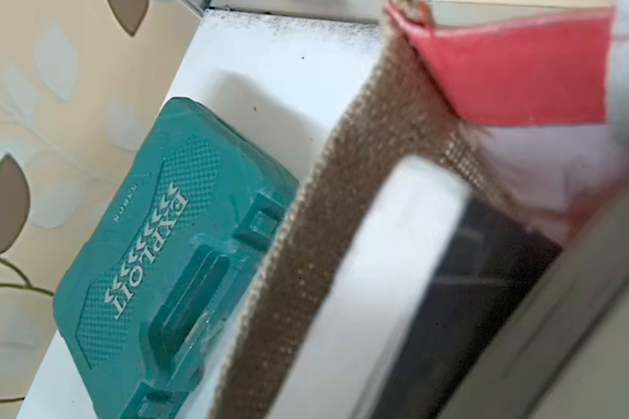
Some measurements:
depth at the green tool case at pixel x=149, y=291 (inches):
17.7
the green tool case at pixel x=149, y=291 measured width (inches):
9.8
